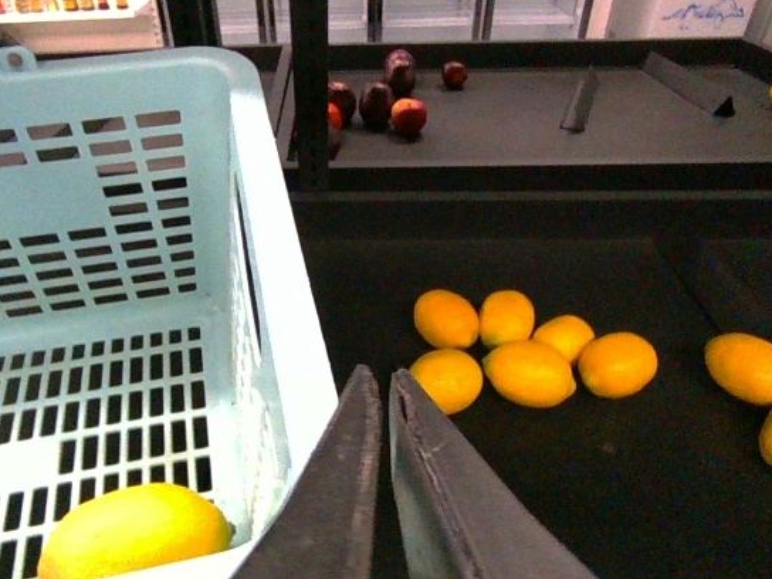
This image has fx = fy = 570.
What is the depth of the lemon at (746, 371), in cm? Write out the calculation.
True size ~ 7.3 cm
Endpoints: (746, 334), (746, 400)
Apparent size = 400 - 334 = 66 px
Distance = focal length * true size / apparent size = 570 * 7.3 / 66 = 63.0 cm
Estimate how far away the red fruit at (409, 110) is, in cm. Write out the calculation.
True size ~ 7.7 cm
Endpoints: (409, 98), (409, 135)
Apparent size = 135 - 98 = 37 px
Distance = focal length * true size / apparent size = 570 * 7.7 / 37 = 118.6 cm
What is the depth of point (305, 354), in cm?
17.8
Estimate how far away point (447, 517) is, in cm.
6.5
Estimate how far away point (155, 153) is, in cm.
32.9
